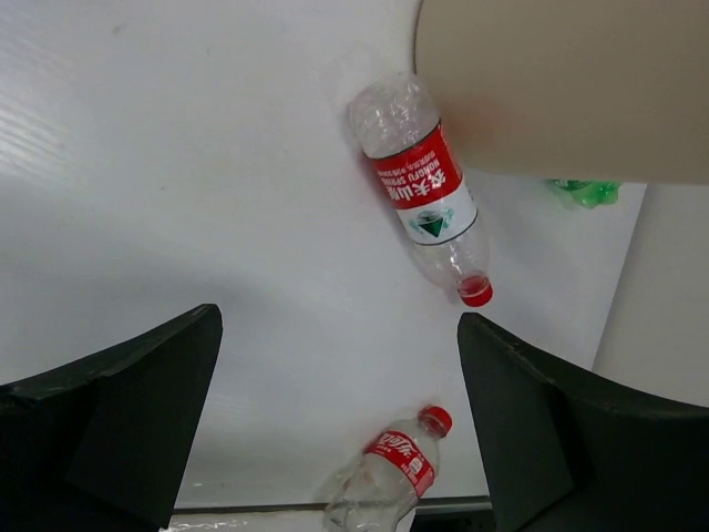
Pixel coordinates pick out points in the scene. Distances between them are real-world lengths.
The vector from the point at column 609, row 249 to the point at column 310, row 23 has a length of 0.63 meters.
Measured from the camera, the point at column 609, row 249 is 0.72 meters away.
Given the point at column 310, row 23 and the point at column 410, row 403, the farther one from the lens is the point at column 410, row 403.
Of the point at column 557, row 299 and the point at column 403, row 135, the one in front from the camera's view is the point at column 403, row 135.
